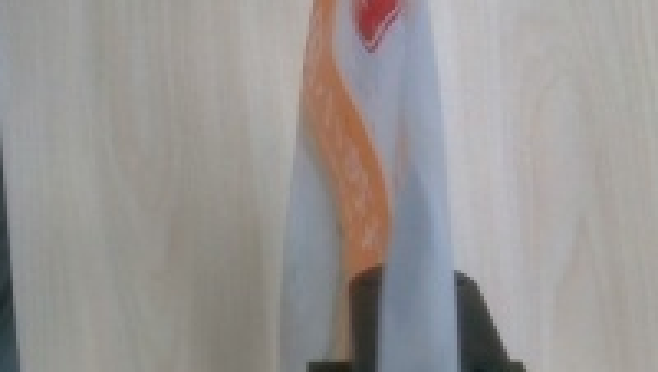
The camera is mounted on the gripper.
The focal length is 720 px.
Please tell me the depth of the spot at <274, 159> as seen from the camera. Maybe 32.9 cm.
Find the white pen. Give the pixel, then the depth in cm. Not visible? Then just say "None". None
